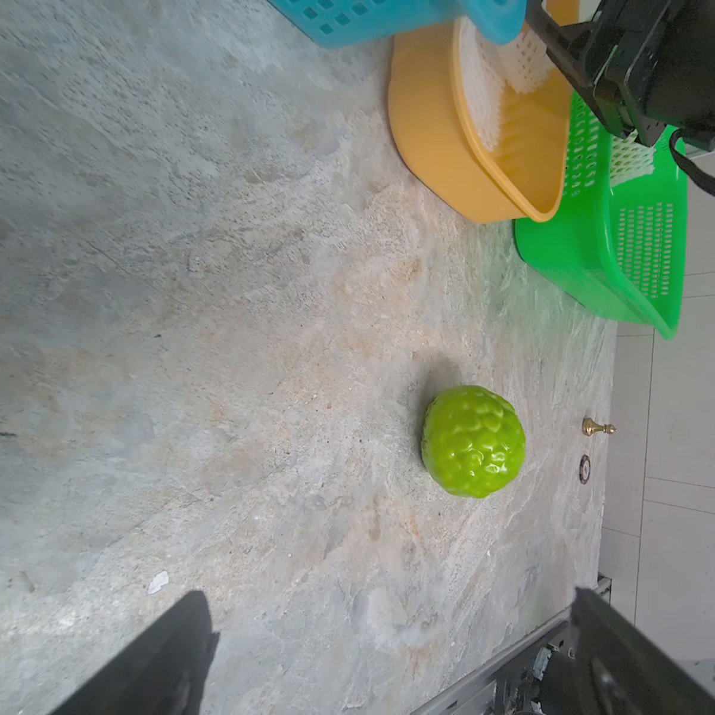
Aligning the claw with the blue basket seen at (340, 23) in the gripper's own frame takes 26 mm left and 145 mm up.
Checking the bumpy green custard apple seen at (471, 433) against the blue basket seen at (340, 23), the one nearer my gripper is the bumpy green custard apple.
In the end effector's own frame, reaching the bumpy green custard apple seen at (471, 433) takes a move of 50 mm right, 60 mm down and 153 mm forward.
